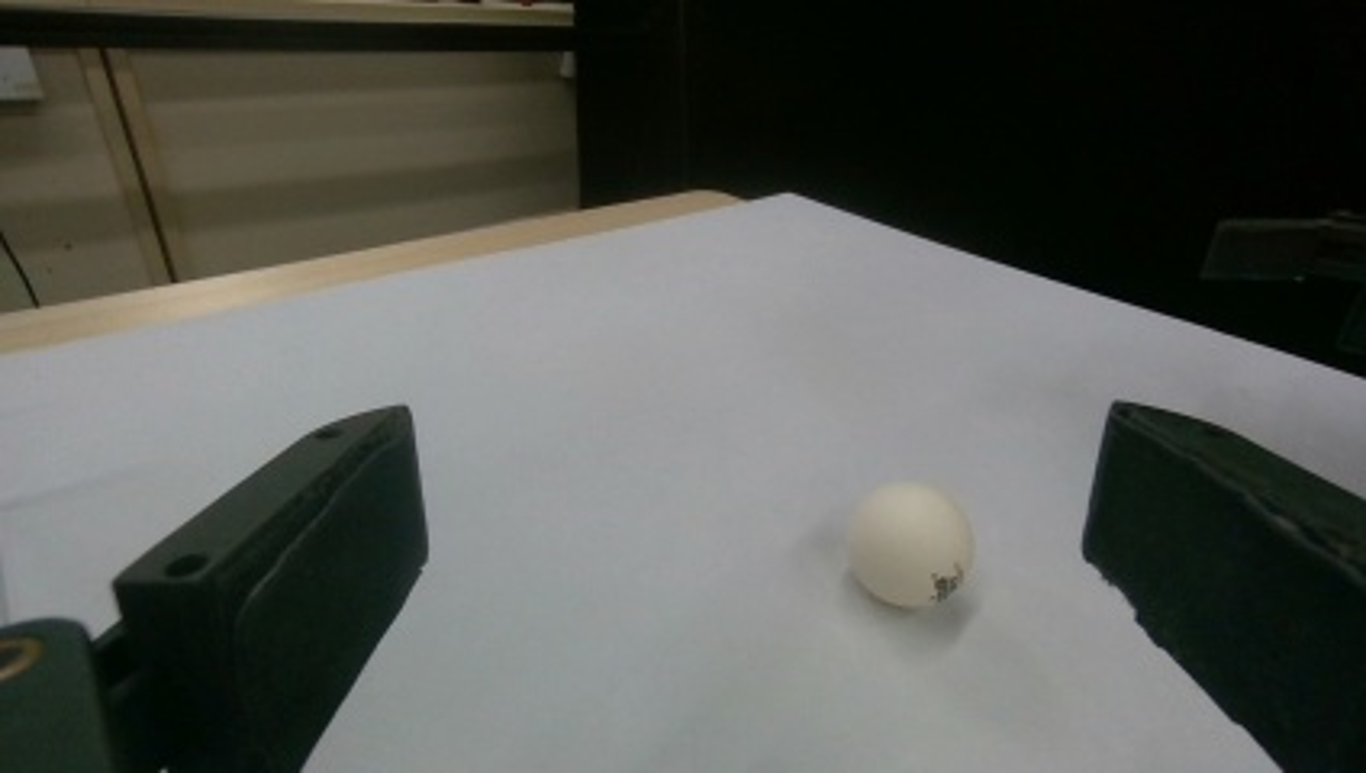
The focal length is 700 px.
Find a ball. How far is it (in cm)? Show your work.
Position in the image: (910, 542)
Endpoints: (848, 547), (974, 547)
Apparent size = 974 - 848 = 126 px
Actual size ≈ 3.8 cm
Depth = focal length · actual size / apparent size = 700 · 3.8 / 126 = 21.1 cm
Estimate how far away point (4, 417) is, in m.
0.27
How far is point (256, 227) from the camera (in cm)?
134.2
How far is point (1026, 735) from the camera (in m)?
0.19
